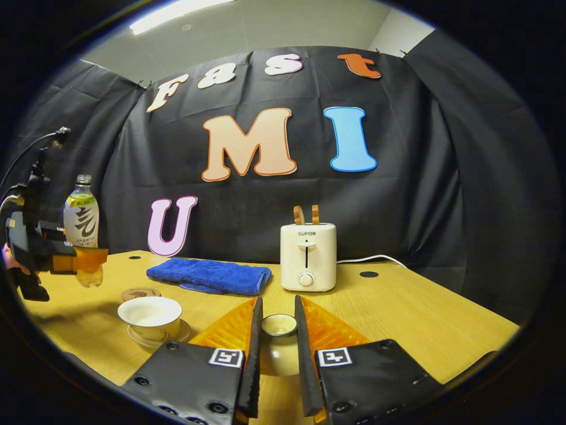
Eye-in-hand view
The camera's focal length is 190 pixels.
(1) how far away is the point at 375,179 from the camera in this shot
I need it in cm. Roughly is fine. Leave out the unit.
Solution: 58
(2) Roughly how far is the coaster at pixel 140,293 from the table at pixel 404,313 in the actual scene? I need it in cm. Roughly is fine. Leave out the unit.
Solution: 54
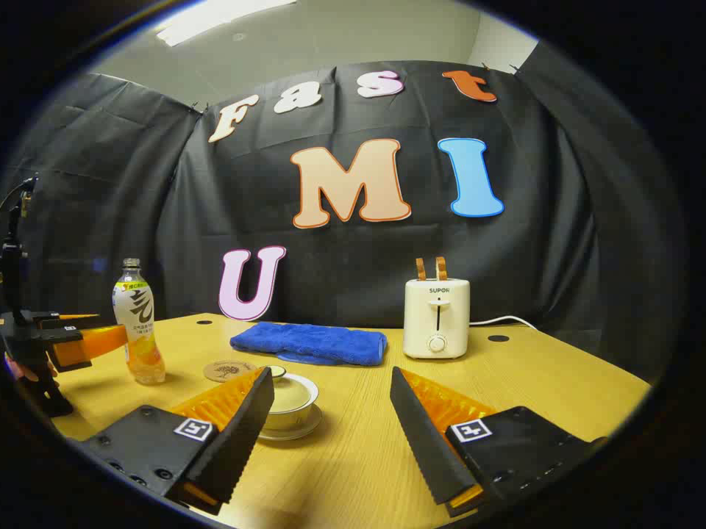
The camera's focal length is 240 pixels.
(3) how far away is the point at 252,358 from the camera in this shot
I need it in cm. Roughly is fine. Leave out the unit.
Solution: 41
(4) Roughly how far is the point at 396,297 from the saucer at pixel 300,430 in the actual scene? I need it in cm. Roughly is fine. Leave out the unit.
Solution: 57
